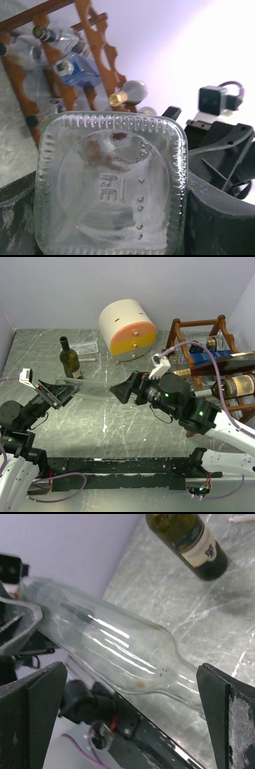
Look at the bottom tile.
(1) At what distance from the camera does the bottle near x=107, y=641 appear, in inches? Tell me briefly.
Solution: I'd say 8.0 inches.
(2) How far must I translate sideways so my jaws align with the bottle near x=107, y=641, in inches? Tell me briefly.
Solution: Close to 0.9 inches to the left.
